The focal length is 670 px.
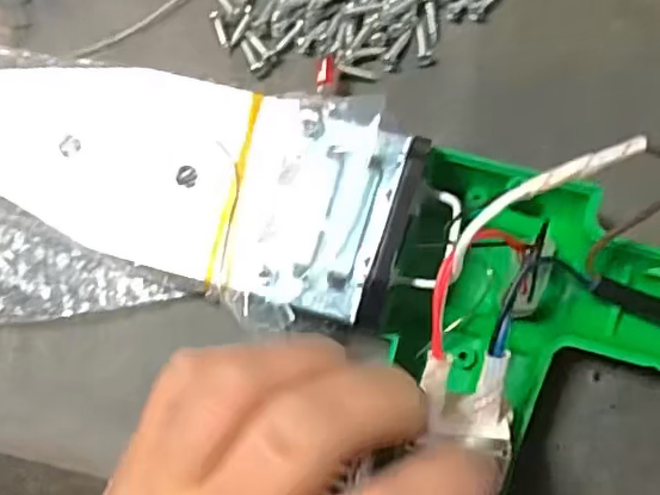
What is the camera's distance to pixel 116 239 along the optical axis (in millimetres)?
209

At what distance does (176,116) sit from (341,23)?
0.217ft

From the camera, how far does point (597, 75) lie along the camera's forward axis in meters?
0.238

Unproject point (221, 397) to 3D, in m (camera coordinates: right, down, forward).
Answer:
(-0.023, 0.032, 0.137)

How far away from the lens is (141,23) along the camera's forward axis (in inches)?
9.58

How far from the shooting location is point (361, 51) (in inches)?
9.35

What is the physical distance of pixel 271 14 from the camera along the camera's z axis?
0.240 metres

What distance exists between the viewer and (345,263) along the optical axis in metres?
0.201

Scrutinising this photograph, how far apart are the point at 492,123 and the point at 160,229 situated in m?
0.117

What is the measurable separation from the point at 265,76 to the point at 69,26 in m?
0.073

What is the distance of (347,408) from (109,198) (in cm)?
11.6

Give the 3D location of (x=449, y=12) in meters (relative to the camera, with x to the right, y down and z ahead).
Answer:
(0.037, -0.075, 0.239)

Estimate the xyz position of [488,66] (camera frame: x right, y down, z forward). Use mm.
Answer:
(51, -58, 240)

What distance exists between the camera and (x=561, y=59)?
23.9 centimetres

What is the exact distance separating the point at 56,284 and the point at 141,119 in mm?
62

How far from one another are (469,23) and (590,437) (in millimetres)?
141

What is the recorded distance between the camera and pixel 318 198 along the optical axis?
20.4cm

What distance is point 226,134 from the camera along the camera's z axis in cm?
20.9
